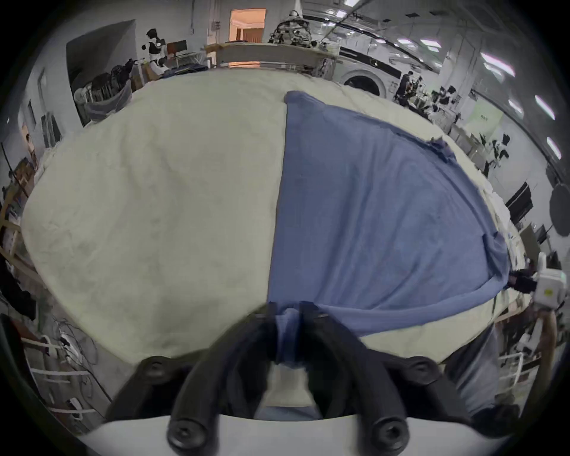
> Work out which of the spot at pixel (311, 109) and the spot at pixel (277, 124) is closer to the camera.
spot at pixel (277, 124)
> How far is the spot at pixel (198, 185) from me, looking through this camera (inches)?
6.2
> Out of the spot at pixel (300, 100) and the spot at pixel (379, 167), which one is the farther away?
spot at pixel (300, 100)
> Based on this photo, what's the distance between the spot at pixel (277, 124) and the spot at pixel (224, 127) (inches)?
3.2
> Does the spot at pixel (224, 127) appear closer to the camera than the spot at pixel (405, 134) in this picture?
yes
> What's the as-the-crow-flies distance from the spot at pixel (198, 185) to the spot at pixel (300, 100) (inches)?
11.8
